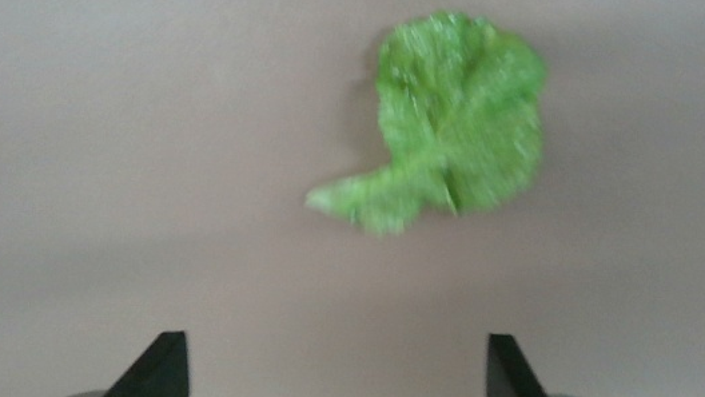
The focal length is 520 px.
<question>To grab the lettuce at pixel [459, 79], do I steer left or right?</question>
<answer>right</answer>
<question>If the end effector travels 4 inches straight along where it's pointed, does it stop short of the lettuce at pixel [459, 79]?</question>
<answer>Yes</answer>
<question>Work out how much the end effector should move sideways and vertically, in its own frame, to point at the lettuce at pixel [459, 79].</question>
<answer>Right by 2.6 inches, up by 4.1 inches</answer>
